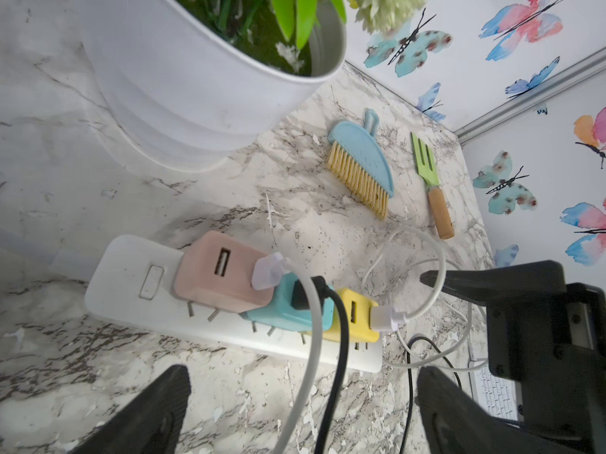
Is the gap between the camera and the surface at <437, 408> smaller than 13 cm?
Yes.
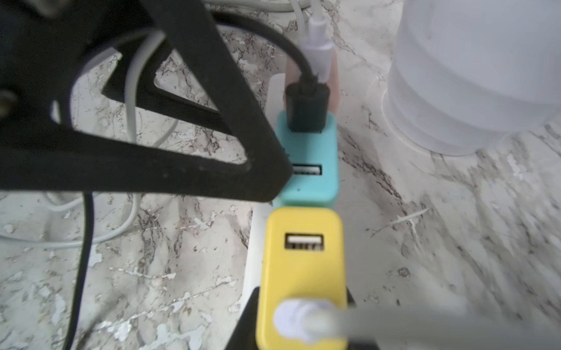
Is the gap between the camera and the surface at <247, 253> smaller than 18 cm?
Yes.
